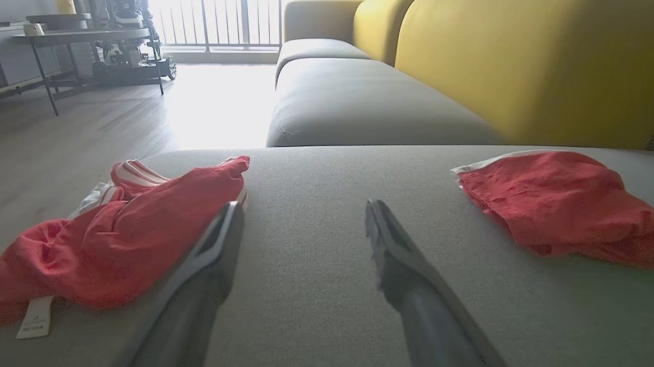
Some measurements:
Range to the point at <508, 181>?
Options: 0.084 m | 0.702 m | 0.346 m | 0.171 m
0.346 m
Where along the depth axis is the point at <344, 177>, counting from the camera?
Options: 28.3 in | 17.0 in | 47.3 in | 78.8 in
17.0 in
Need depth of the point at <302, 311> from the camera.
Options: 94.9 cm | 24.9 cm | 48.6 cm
24.9 cm
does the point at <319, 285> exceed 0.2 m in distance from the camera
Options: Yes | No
Yes
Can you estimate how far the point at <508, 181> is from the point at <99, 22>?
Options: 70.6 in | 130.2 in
130.2 in
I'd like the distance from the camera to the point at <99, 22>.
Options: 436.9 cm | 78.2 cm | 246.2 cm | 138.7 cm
246.2 cm
